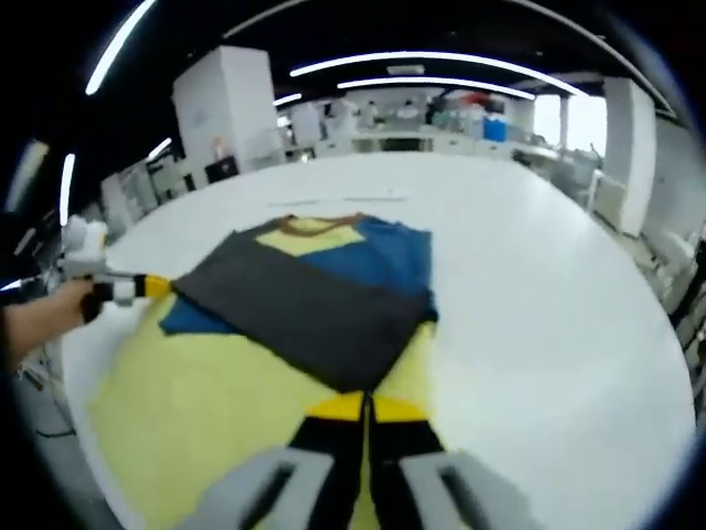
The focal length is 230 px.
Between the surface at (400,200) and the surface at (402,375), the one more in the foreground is the surface at (402,375).
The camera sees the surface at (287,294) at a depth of 20.6 centimetres.
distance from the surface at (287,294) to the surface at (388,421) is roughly 15.3 centimetres
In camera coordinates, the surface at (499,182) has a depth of 44.2 centimetres.
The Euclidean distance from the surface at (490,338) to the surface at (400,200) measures 29.2 centimetres.
